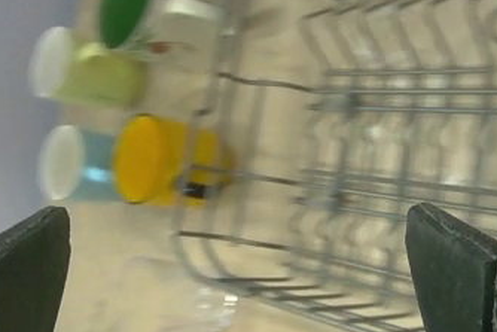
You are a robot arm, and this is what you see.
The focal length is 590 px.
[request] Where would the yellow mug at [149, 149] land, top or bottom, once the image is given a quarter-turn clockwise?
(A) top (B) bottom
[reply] (A) top
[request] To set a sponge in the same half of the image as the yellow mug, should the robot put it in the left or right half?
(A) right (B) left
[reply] (B) left
